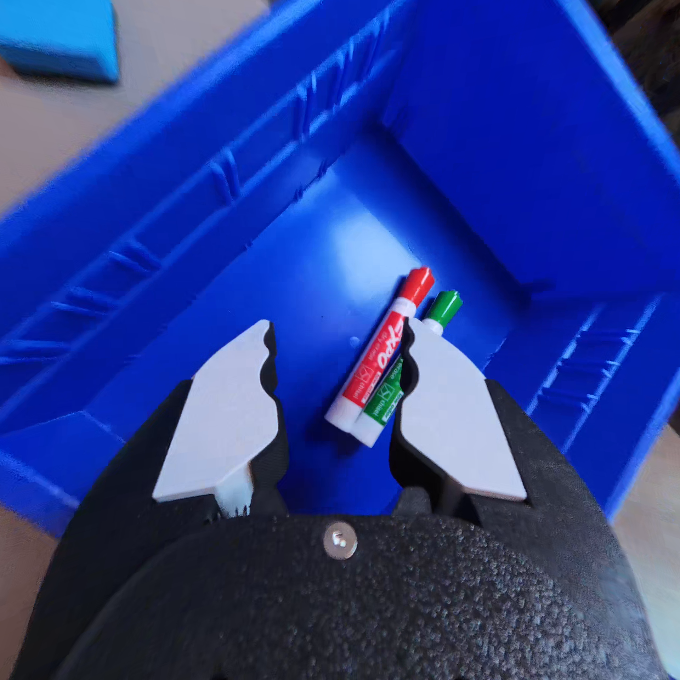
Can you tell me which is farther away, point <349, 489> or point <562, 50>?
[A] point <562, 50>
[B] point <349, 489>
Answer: B
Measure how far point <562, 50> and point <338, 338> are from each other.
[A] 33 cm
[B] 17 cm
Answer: B
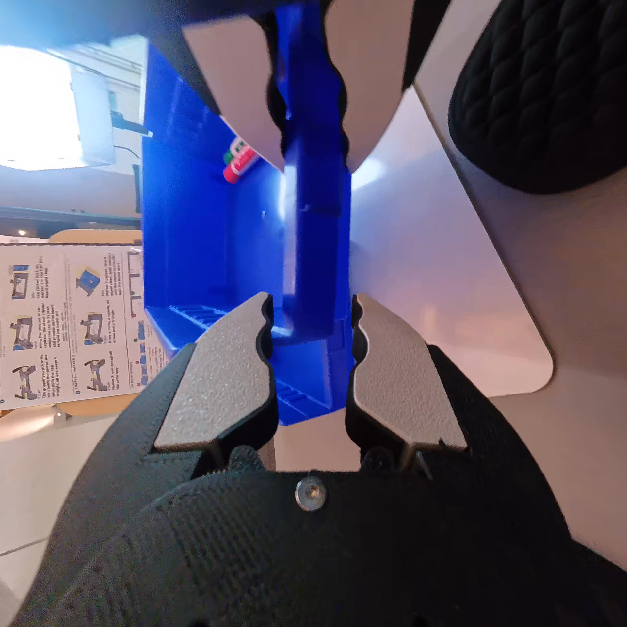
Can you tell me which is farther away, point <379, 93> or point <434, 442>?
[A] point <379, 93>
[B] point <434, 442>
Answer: A
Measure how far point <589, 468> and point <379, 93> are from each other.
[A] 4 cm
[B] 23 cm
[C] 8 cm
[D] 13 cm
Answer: B
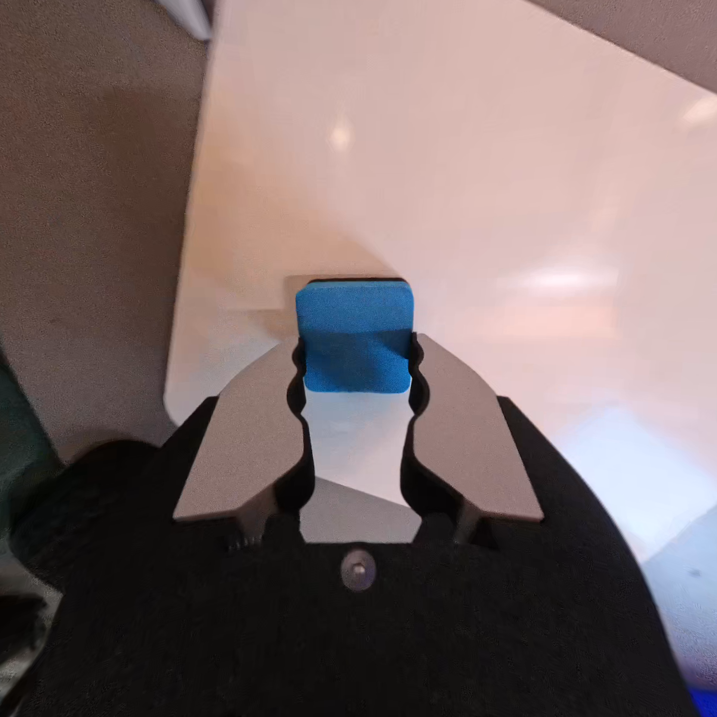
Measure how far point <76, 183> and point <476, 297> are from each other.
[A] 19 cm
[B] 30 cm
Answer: A
